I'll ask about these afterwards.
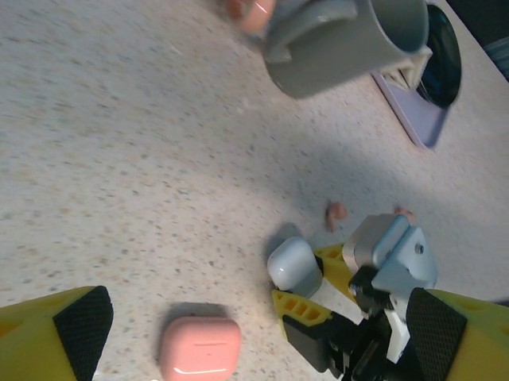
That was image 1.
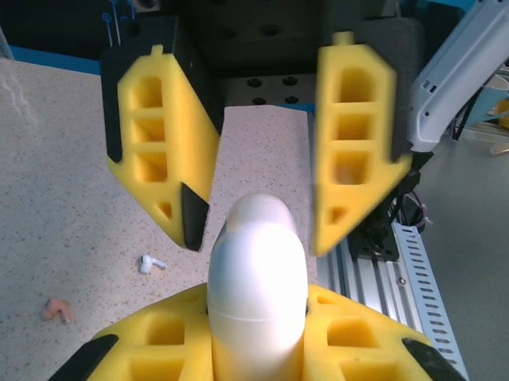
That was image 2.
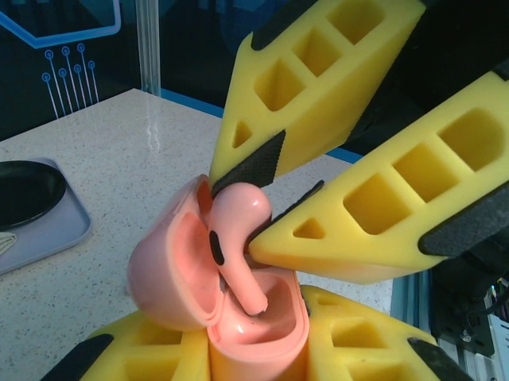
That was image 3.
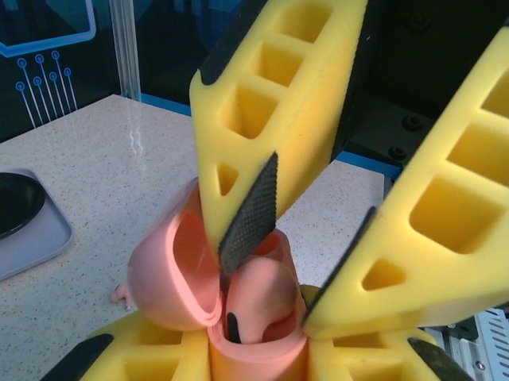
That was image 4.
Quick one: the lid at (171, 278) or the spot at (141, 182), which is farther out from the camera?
the spot at (141, 182)
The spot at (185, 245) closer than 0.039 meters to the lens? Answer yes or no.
no
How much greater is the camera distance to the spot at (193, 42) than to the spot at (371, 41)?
0.653 meters
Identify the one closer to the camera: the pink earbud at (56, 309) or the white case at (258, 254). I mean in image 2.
the white case
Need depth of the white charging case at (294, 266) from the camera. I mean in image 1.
0.259 meters
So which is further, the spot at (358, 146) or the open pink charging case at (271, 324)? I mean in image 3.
the spot at (358, 146)
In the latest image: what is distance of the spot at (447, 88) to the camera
0.089 meters
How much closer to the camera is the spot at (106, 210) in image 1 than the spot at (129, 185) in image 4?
0.324 meters
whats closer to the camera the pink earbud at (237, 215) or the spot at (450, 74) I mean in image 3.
the pink earbud at (237, 215)
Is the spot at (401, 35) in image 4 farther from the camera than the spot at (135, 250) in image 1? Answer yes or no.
no
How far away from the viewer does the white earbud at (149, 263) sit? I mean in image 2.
0.371 meters
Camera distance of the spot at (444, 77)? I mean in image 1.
0.471 meters
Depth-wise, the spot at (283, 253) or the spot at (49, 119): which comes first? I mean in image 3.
the spot at (283, 253)
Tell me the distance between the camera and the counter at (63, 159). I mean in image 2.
0.474 meters
